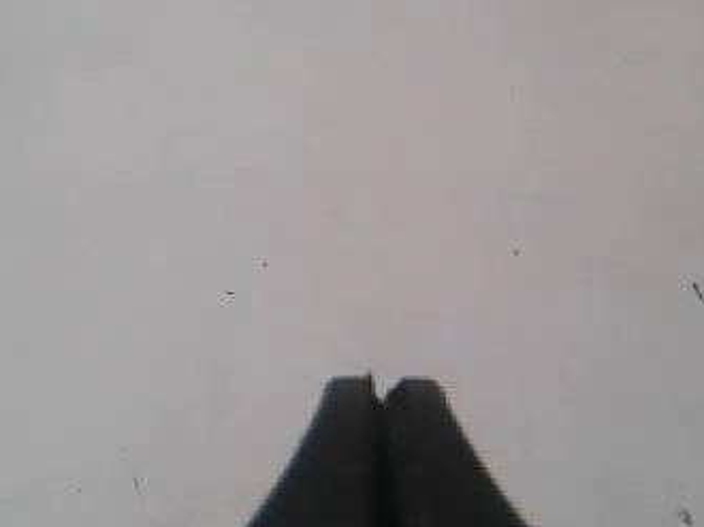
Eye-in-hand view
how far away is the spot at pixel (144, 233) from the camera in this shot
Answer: roughly 34.9 centimetres
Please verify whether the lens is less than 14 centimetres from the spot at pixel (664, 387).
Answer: no
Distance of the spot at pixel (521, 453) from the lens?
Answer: roughly 27.5 centimetres
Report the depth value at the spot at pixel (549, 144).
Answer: roughly 36.5 centimetres
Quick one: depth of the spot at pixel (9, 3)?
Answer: roughly 46.7 centimetres
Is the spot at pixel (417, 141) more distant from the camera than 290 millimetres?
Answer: yes
